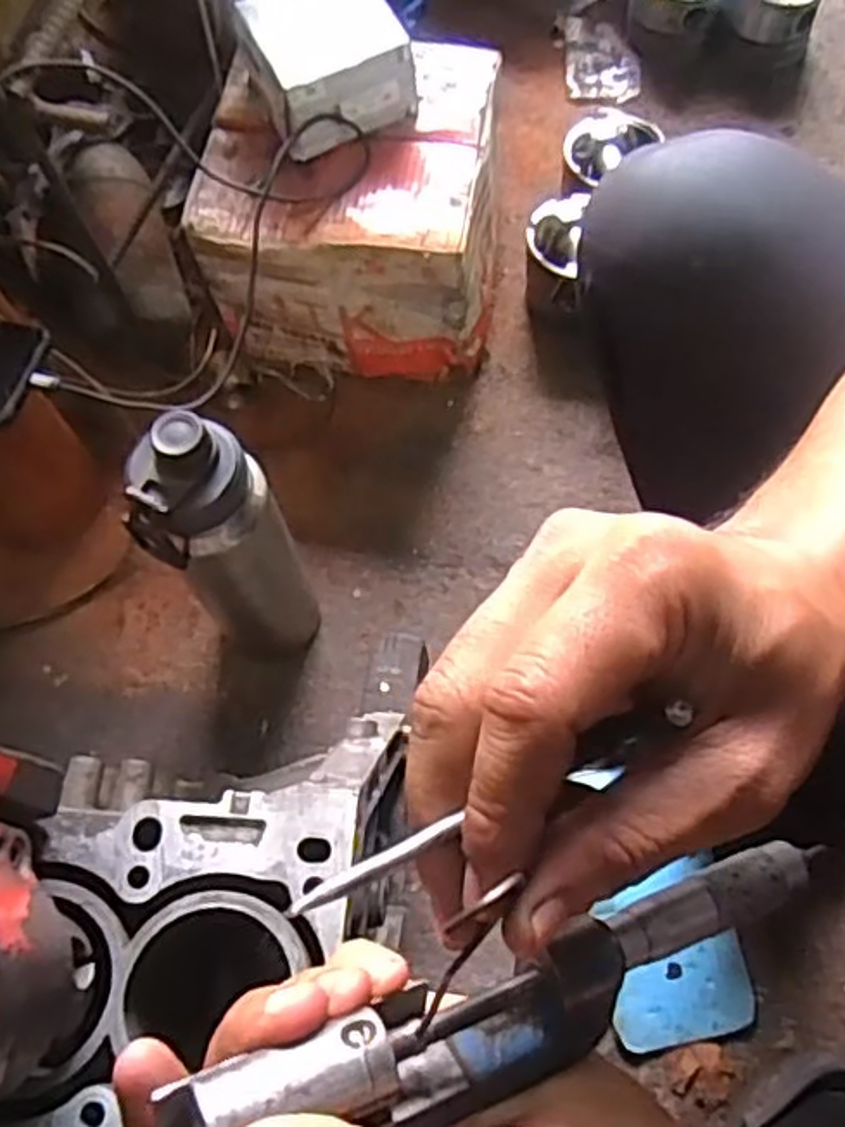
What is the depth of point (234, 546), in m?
0.62
